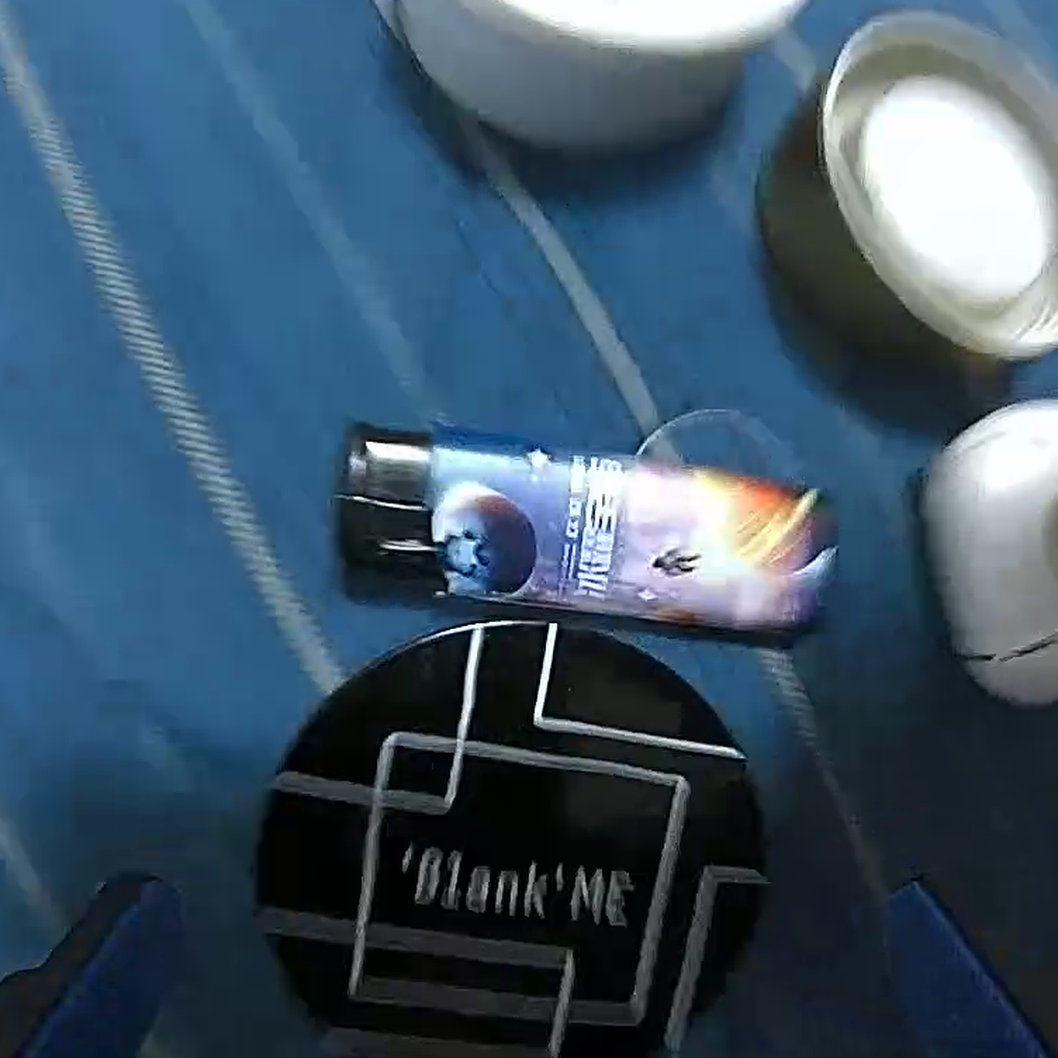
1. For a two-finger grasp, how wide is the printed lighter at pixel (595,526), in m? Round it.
Roughly 0.02 m.
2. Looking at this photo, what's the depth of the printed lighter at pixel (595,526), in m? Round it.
It's about 0.12 m away.
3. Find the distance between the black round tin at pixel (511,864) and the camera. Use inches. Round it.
Maybe 5 in.
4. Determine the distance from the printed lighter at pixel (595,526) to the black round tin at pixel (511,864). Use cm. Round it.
approx 5 cm
